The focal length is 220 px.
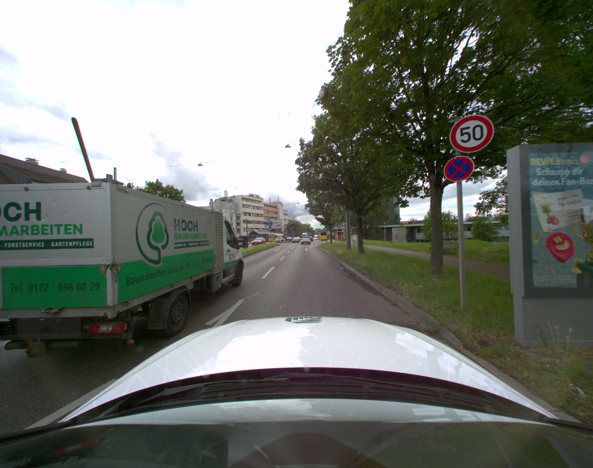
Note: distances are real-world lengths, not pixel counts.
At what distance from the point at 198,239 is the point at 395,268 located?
6181 millimetres

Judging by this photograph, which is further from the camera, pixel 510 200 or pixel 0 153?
pixel 510 200

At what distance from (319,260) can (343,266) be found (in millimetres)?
3087

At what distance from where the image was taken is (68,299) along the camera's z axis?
1.77 m

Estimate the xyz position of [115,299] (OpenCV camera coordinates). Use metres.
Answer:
(-1.85, 0.66, 2.21)

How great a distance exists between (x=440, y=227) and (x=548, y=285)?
3.54 metres

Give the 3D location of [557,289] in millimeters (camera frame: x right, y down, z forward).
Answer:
(3326, 730, 2872)

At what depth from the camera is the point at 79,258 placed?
192 centimetres

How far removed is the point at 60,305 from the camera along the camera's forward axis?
170cm

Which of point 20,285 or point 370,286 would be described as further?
point 370,286

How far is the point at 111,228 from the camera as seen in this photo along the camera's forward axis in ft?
7.25

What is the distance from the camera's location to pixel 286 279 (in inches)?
305

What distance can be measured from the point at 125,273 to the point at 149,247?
48cm

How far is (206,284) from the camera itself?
14.9 ft

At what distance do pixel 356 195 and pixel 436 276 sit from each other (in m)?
9.04

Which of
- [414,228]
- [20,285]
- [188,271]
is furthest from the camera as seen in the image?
[414,228]

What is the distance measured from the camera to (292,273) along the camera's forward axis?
8873mm

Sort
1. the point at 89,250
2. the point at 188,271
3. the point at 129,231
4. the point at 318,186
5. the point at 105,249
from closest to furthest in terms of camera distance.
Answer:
the point at 89,250
the point at 105,249
the point at 129,231
the point at 188,271
the point at 318,186

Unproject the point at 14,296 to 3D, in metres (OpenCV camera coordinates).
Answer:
(-1.91, 0.43, 1.49)

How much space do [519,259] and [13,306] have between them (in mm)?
4987

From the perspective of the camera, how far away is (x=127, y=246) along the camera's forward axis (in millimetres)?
2390

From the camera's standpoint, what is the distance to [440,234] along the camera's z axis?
6047 millimetres

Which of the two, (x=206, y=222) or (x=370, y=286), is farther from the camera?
(x=370, y=286)
